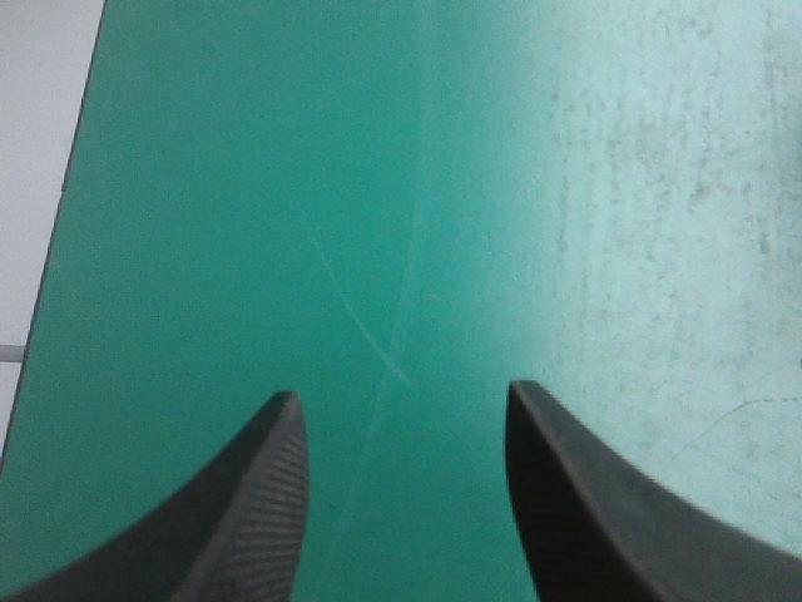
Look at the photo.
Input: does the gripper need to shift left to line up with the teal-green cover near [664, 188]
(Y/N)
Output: N.
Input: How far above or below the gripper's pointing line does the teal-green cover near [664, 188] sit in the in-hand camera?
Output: 0.008 metres up.
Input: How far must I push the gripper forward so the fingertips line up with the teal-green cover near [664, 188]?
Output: 0.167 metres.
